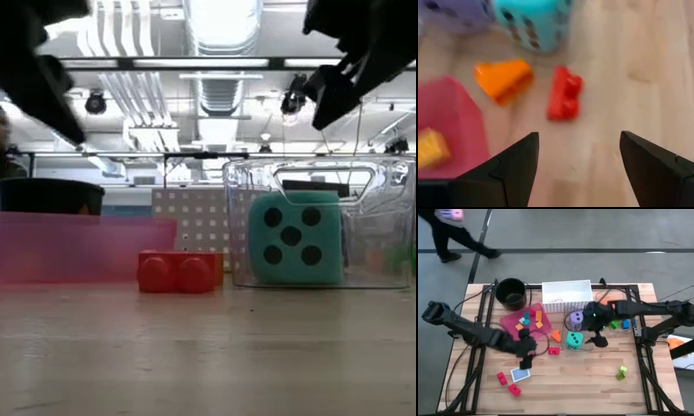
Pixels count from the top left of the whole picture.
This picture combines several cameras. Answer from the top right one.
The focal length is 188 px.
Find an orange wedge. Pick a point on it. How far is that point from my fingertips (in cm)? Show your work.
Where the fingertips would meet: at (581, 139), depth ~ 11.0 cm
Orange wedge: at (502, 79), depth ~ 23.5 cm
Forward = object depth - fingertip depth = 23.5 - 11.0 = 12.5 cm
Right of the fingertips ~ -8.6 cm
Down from the fingertips ~ -5.2 cm
Straight-line distance = sqrt(forward**2 + right**2 + down**2) = sqrt(12.5**2 + (-8.6)**2 + (-5.2)**2) = 16.0 cm
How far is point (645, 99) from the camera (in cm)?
24.9
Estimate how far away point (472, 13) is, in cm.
25.9
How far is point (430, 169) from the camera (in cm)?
22.4
